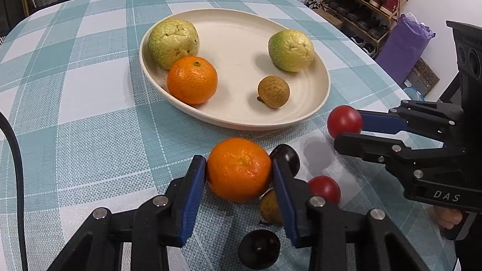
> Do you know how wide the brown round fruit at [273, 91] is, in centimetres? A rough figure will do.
3 cm
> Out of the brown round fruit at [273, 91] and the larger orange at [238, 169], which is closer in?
the larger orange
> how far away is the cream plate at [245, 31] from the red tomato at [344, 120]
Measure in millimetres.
211 mm
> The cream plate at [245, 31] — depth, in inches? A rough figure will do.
12 in
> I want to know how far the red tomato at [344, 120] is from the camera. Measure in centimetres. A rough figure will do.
16 cm
